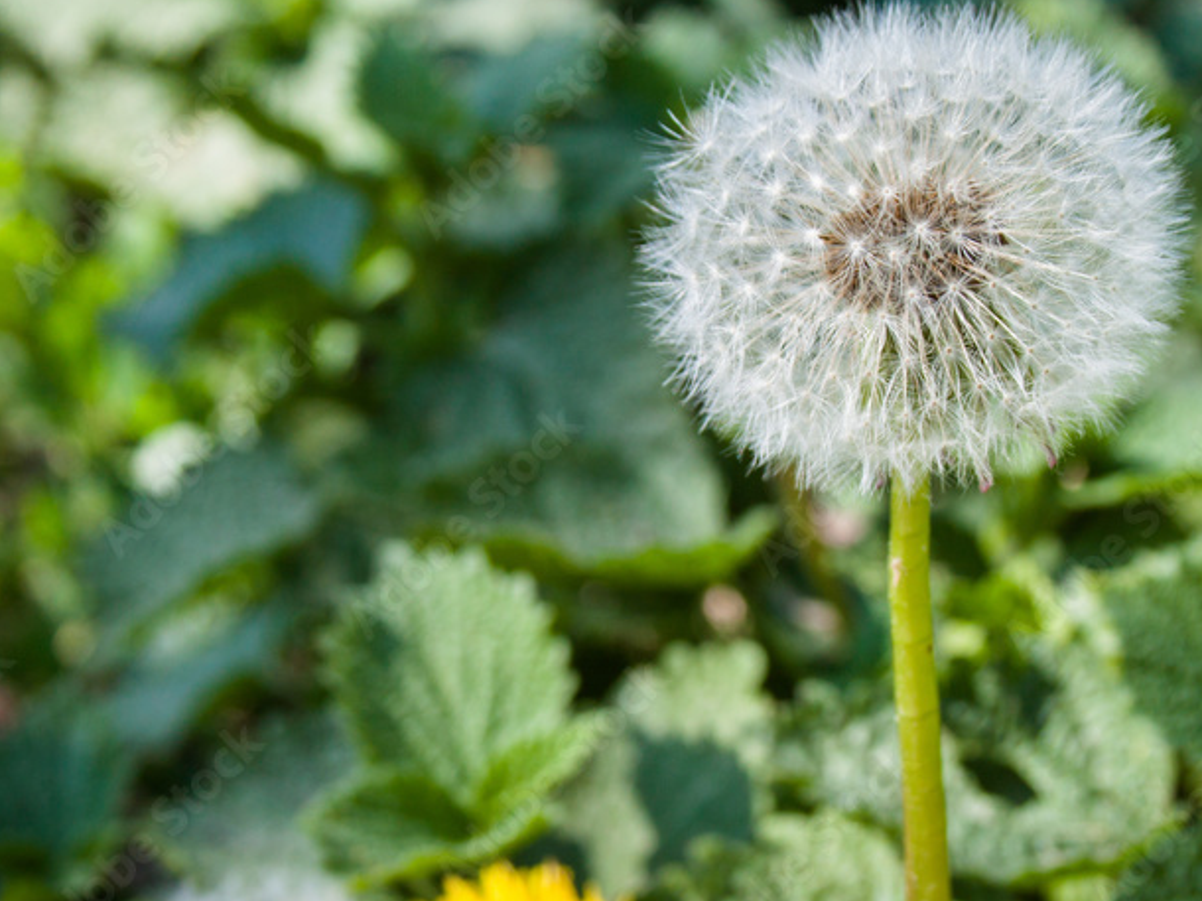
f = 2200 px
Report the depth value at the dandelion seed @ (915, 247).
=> 19.9 cm
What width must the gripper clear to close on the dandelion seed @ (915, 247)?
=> 5.0 cm
